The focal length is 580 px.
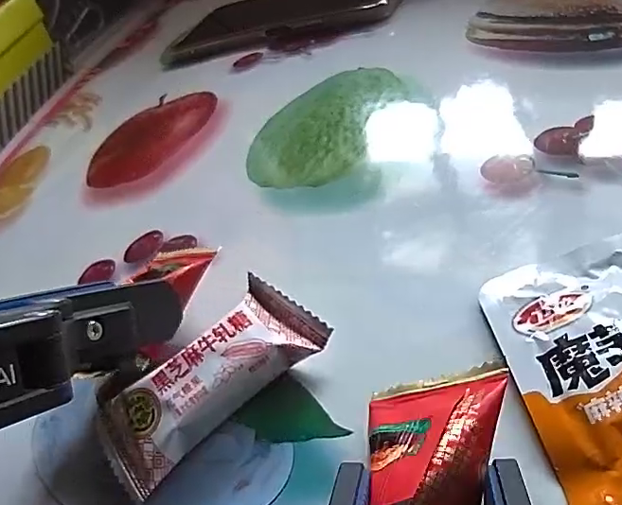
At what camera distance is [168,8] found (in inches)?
20.44

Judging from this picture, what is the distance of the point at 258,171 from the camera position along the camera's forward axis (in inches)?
9.80

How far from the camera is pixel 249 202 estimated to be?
0.235 meters

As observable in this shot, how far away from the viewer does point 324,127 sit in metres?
0.256

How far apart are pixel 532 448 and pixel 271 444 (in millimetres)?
70

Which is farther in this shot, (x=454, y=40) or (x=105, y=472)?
(x=454, y=40)

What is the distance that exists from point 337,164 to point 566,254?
0.340 feet

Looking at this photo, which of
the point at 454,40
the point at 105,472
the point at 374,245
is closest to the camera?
the point at 105,472

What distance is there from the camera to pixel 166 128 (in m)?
0.316

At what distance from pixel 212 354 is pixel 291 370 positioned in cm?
2.5

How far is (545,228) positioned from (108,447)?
0.149 m

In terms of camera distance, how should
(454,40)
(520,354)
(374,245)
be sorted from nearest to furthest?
(520,354) → (374,245) → (454,40)

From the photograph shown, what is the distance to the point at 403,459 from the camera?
0.361ft

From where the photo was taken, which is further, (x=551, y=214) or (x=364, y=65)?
(x=364, y=65)

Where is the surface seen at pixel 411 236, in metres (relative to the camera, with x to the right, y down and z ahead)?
(0.033, -0.005, 0.189)

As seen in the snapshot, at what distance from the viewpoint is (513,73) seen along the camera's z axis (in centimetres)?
24.1

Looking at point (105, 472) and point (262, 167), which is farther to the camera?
point (262, 167)

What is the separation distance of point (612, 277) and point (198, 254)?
0.424ft

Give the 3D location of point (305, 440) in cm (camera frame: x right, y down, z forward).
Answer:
(-0.2, 5.0, 15.1)

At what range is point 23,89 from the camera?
46.4 cm

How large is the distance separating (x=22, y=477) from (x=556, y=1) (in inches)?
13.34

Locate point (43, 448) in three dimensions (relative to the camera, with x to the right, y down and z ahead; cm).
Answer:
(-9.9, 6.5, 18.5)

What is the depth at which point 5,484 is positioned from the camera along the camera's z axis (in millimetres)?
181
